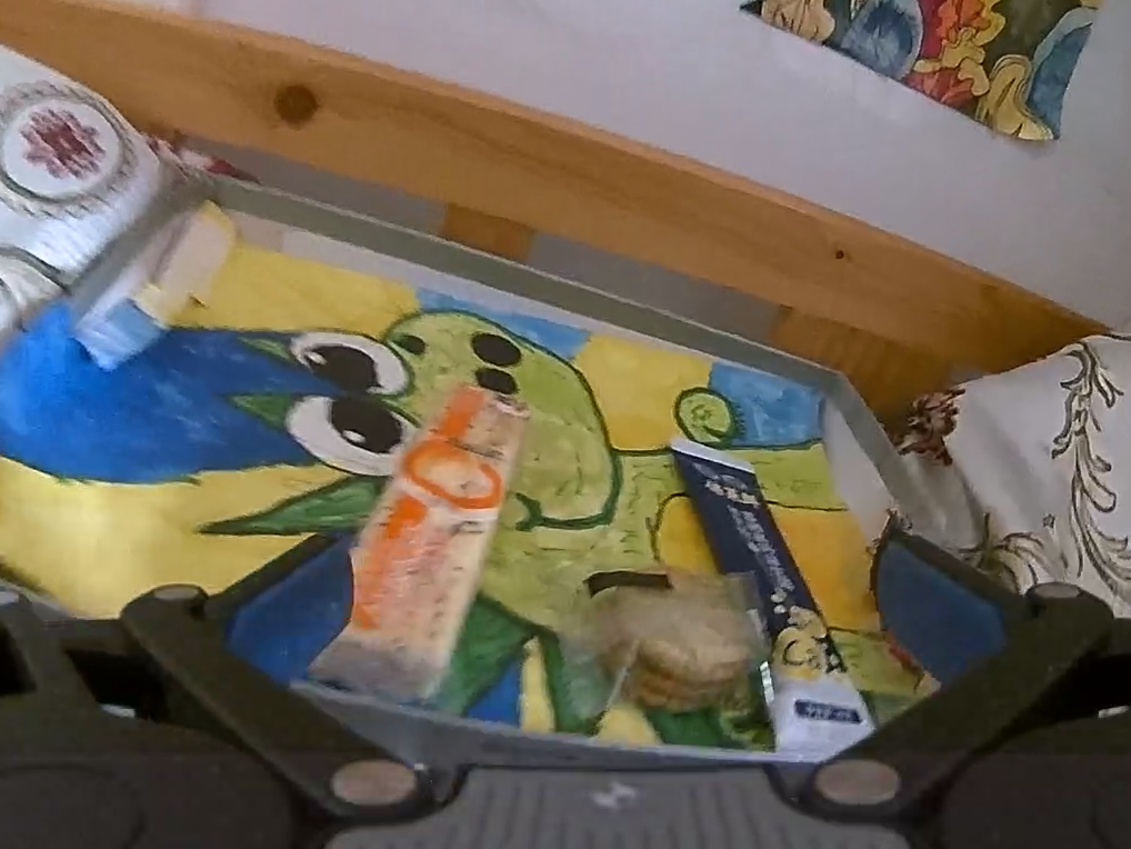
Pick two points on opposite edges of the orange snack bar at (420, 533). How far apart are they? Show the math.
Actual size ~ 3.6 cm
Endpoints: (370, 516), (487, 558)
Size in pixels = sqrt((487 - 370)**2 + (558 - 516)**2) = 124 px
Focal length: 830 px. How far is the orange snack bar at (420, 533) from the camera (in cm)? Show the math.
Depth = focal length * actual size / size in pixels = 830 * 3.6 / 124 = 24.1 cm
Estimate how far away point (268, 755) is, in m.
0.061
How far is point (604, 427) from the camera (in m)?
0.369
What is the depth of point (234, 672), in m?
0.074
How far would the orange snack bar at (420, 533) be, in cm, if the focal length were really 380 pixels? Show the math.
Depth = focal length * actual size / size in pixels = 380 * 3.6 / 124 = 11.0 cm
